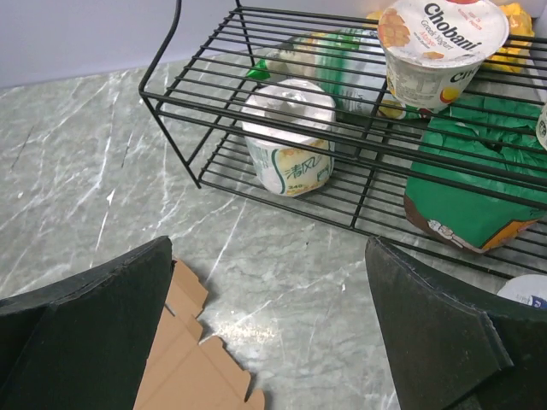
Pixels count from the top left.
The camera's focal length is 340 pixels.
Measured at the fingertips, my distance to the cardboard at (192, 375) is 28.5 cm.
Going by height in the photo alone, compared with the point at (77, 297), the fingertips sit higher.
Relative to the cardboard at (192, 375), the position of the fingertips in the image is higher.
